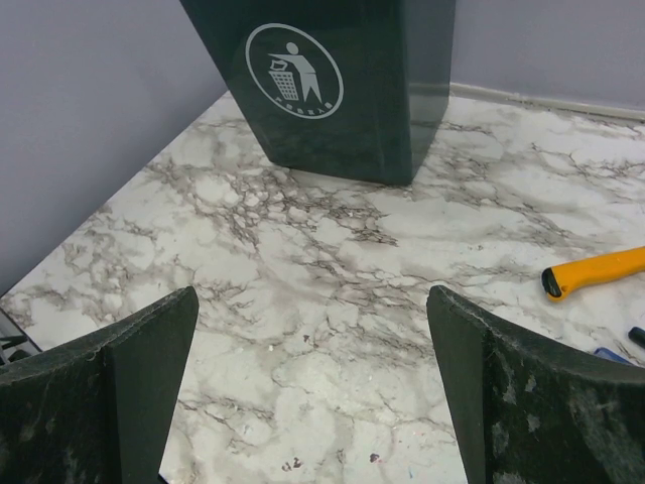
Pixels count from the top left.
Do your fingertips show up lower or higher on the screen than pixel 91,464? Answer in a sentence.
In the picture, the fingertips appear higher than pixel 91,464.
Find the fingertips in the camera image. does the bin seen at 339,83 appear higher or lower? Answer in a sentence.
The bin seen at 339,83 is higher in the camera image.
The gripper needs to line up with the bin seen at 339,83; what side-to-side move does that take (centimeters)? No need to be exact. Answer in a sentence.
The left-right offset of the bin seen at 339,83 with respect to the end effector is 2 centimeters to the right.
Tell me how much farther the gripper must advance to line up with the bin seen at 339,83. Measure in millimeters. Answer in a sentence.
Depth-wise, along the approach, the bin seen at 339,83 lies in front of the fingers by 359 millimeters.
